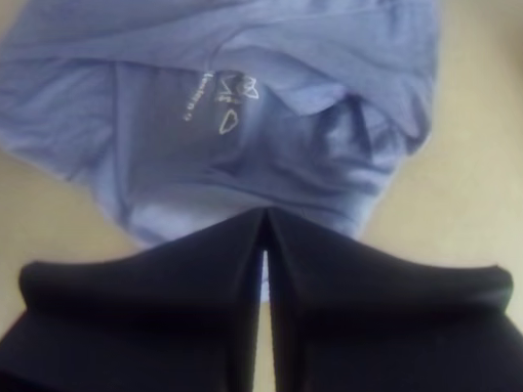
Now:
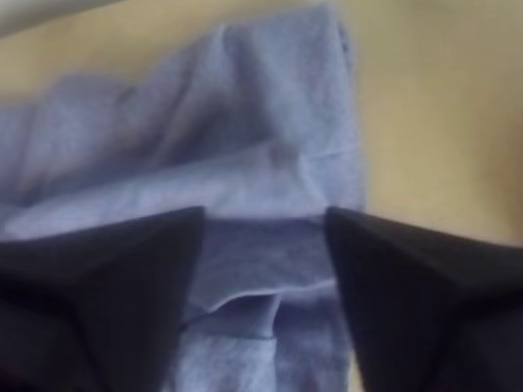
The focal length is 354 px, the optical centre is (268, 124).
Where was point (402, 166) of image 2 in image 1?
[458, 24]
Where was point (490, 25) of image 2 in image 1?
out of view
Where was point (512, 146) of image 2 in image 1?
[518, 32]
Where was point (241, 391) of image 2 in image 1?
[374, 91]
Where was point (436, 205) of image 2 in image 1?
[475, 44]
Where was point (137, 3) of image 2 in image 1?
out of view
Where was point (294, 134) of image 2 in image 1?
out of view
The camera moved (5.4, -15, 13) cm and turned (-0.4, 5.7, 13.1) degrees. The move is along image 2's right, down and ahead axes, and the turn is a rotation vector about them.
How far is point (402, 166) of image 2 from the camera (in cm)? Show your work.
In image 1: (458, 24)
Lens distortion: too large to triangulate
Depth ≈ 16.6 cm
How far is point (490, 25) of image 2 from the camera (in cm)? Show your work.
In image 1: out of view, so can't triangulate
Depth ≈ 18.4 cm
